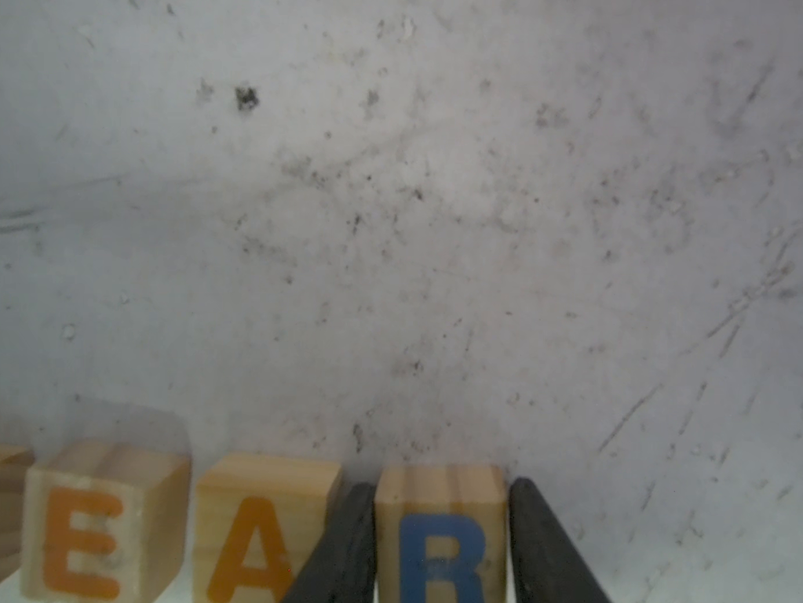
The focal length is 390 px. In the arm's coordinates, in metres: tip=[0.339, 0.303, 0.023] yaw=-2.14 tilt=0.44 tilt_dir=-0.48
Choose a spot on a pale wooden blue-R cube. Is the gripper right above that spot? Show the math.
Pale wooden blue-R cube: pixel (441, 568)
Going straight down, the gripper lands at: (441, 503)
Gap right in the image ~ 0.000 m
Gap up in the image ~ -0.006 m
Image right, in the arm's axes = (cos(yaw), sin(yaw)) = (cos(-2.14), sin(-2.14)) = (-0.539, -0.842)
Image up, in the arm's axes = (-sin(yaw), cos(yaw)) = (0.842, -0.539)
Move = gap right * image right + gap up * image up = 0.000 * (-0.539, -0.842) + (-0.006) * (0.842, -0.539) = (-0.005, 0.003) m
Goal = tip + move = (0.339, 0.303) + (-0.005, 0.003) = (0.334, 0.306) m
Distance to move = sqrt((-0.005)**2 + 0.003**2) = 0.006 m
Lined up (within 0.02 m)? 0.006 < 0.02, so yes
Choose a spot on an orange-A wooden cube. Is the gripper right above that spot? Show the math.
Orange-A wooden cube: pixel (256, 544)
Going straight down, the gripper lands at: (441, 503)
Gap right in the image ~ -0.043 m
Gap up in the image ~ -0.006 m
Image right, in the arm's axes = (cos(yaw), sin(yaw)) = (cos(-2.14), sin(-2.14)) = (-0.539, -0.842)
Image up, in the arm's axes = (-sin(yaw), cos(yaw)) = (0.842, -0.539)
Move = gap right * image right + gap up * image up = -0.043 * (-0.539, -0.842) + (-0.006) * (0.842, -0.539) = (0.018, 0.039) m
Goal = tip + move = (0.339, 0.303) + (0.018, 0.039) = (0.357, 0.342) m
Distance to move = sqrt(0.018**2 + 0.039**2) = 0.043 m
Lined up (within 0.02 m)? 0.043 >= 0.02, so no
